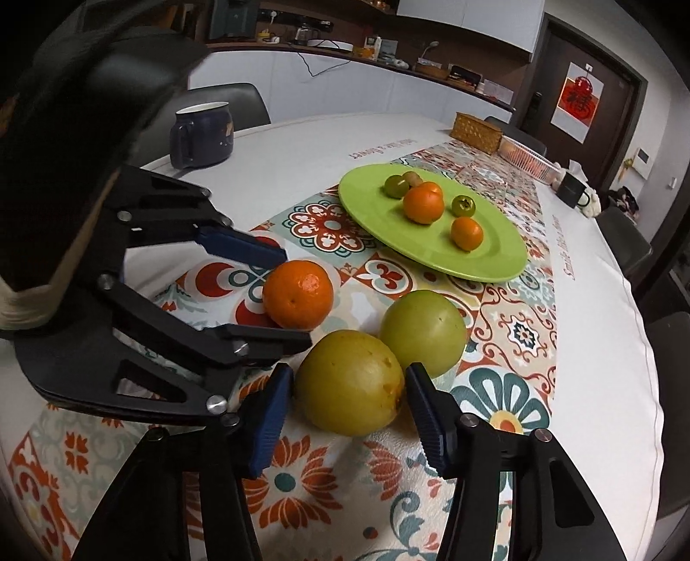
10 centimeters — is the green plate at x=495, y=258 closer than that to the camera?
No.
19 centimeters — is the yellow-green pear at x=349, y=381 closer than that to the camera?
Yes.
20 centimeters — is the dark blue mug at x=200, y=133 closer than that to the camera?
No.
8 centimeters — is the spot at x=156, y=257 closer than that to the camera?
No.
7.1 centimeters — is the green apple at x=425, y=332 closer than that to the camera?
No.
30 centimeters — is the wicker basket at x=476, y=131 closer than that to the camera?
No.
Which one is deeper in the image, the spot at x=284, y=339 or the spot at x=145, y=143? Tell me briefly.
The spot at x=145, y=143.
The spot at x=408, y=409 is it farther from camera than the spot at x=309, y=446?
Yes.
